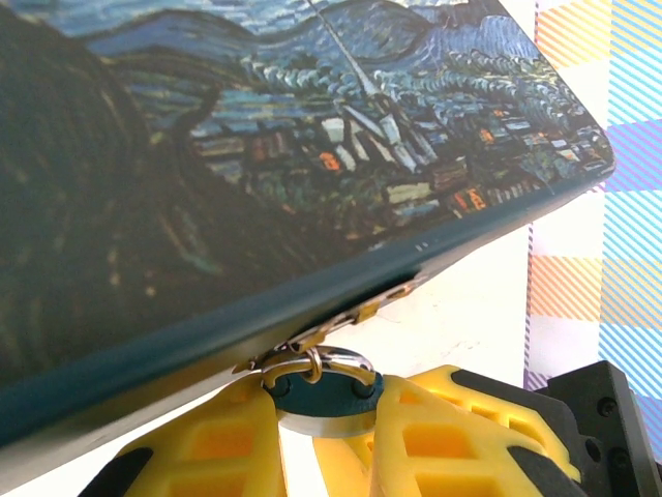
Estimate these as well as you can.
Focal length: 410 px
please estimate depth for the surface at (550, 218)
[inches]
22.9
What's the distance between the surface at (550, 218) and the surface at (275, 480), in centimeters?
62.3
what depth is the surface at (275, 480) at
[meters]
0.062
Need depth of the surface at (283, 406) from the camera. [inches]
3.3
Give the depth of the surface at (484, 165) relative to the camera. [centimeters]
8.3
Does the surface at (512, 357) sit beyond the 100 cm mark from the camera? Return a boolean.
False
